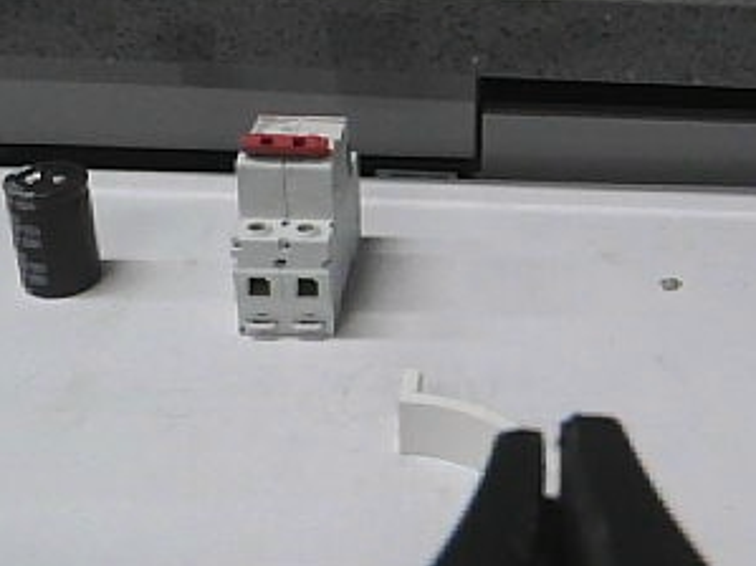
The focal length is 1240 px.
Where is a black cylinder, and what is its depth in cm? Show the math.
Position in the image: (46, 195)
Edge pixels: (42, 162), (62, 297)
Size in pixels = sqrt((62 - 42)^2 + (297 - 162)^2) = 136 px
Real size ≈ 5.3 cm
Distance = focal length * real size / size in pixels = 1240 * 5.3 / 136 = 48.3 cm
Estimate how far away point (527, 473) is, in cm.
10.1
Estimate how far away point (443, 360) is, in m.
0.459
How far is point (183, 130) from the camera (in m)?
0.585
